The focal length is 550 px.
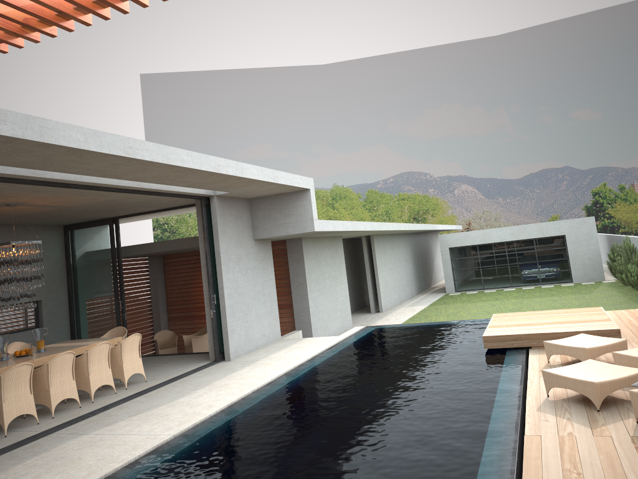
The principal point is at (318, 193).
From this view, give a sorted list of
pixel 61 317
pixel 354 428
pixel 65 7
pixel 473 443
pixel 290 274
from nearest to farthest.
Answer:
pixel 65 7
pixel 473 443
pixel 354 428
pixel 61 317
pixel 290 274

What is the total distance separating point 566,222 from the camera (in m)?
24.4

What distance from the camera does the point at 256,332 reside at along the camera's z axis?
1183cm

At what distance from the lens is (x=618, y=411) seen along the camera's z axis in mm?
5390

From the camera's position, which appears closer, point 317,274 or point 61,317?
point 61,317

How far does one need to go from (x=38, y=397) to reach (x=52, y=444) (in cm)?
151

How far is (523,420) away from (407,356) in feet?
11.2

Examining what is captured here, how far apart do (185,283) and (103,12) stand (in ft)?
48.2

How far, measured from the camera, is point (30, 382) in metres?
7.49

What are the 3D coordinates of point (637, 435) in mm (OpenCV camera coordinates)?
(2752, 2091, 4755)

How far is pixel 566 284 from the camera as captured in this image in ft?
78.1

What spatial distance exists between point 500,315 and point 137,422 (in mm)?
7137

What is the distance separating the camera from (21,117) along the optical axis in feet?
17.2

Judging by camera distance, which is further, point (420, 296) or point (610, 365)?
point (420, 296)

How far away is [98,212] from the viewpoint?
38.3ft

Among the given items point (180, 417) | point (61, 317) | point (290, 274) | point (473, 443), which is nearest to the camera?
point (473, 443)

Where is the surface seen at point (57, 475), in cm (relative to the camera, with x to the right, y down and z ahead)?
(-259, 279, 545)

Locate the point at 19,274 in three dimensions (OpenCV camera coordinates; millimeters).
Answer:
(-6624, 1798, 12157)

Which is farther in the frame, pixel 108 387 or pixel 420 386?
pixel 108 387

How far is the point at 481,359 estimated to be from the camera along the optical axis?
8.39 metres

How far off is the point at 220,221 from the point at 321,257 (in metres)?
5.46

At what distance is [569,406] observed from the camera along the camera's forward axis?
5.71m

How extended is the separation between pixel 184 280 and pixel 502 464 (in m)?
13.2
